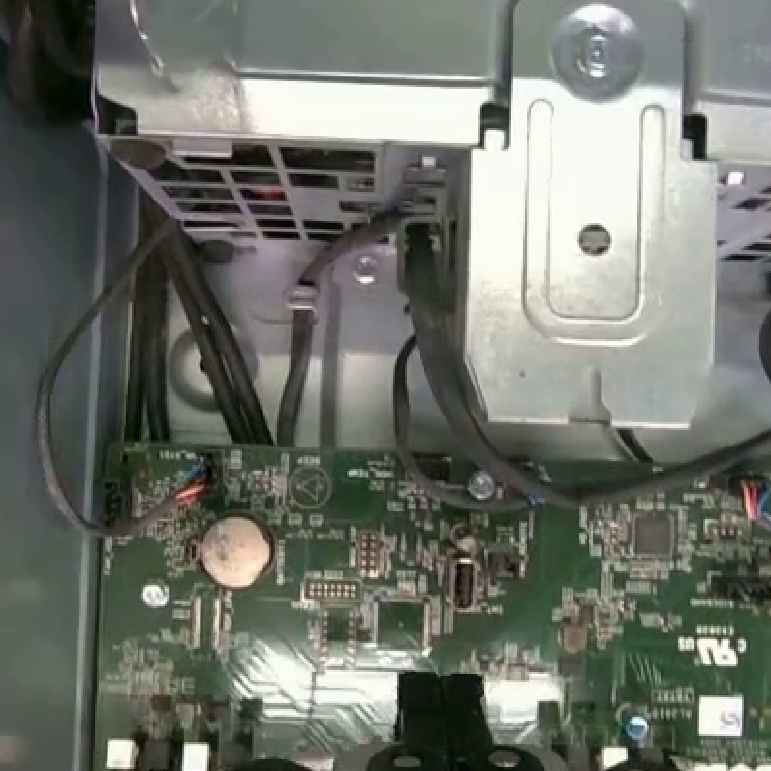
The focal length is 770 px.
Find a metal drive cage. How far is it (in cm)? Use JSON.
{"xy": [593, 221], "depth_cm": 14.7}
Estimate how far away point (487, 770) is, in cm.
10.6
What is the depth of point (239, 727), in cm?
22.3
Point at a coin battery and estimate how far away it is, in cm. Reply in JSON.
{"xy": [237, 547], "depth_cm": 21.9}
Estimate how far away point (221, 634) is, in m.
0.224
